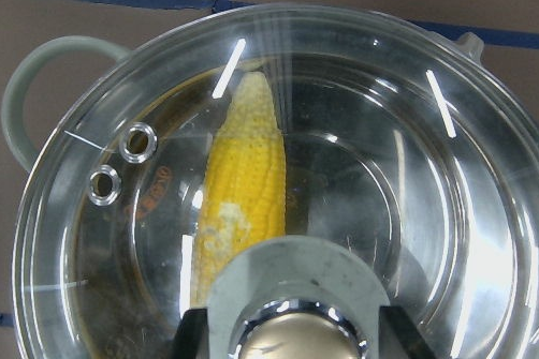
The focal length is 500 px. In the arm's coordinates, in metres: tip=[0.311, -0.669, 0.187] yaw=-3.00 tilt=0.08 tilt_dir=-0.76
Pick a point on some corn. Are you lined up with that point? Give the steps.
Corn: pixel (243, 207)
Going straight down, the gripper lands at: (292, 332)
Offset right in the picture ≈ -0.021 m
Offset up in the picture ≈ 0.027 m
Picture right, in the arm's axes = (cos(yaw), sin(yaw)) = (cos(-3.00), sin(-3.00)) = (-0.990, -0.141)
Picture up, in the arm's axes = (-sin(yaw), cos(yaw)) = (0.141, -0.990)
Move = offset right * picture right + offset up * picture up = -0.021 * (-0.990, -0.141) + 0.027 * (0.141, -0.990) = (0.025, -0.024) m
Target = tip + move = (0.311, -0.669) + (0.025, -0.024) = (0.336, -0.693) m
Distance to move = sqrt(0.025^2 + (-0.024)^2) = 0.035 m
Lined up (within 0.02 m)? 0.035 >= 0.02, so no
